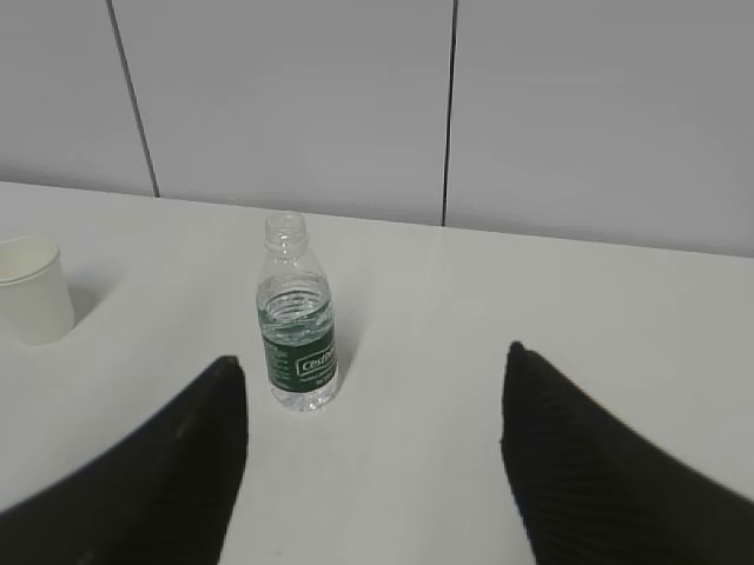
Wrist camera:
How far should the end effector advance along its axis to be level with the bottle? 291 mm
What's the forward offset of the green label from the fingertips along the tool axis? 289 mm
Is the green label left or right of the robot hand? left
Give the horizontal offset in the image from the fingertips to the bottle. 56 mm left
